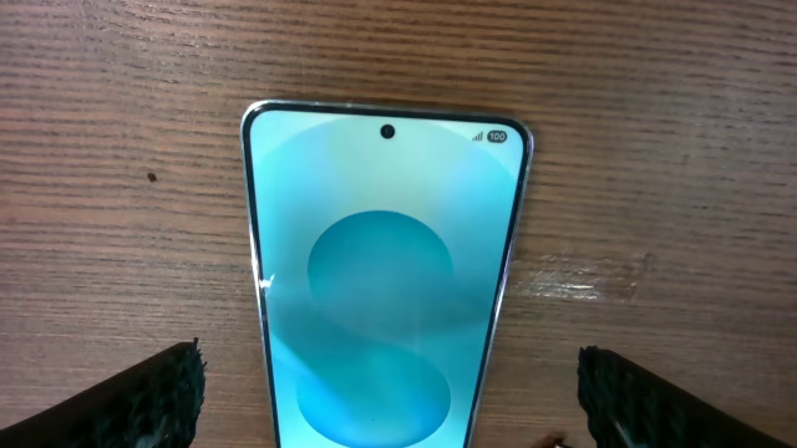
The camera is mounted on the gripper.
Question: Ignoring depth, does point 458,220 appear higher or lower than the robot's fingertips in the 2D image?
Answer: Higher.

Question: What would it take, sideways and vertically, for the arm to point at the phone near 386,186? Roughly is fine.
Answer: Left 0 cm, then up 4 cm.

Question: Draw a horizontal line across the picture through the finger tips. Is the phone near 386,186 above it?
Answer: Yes.

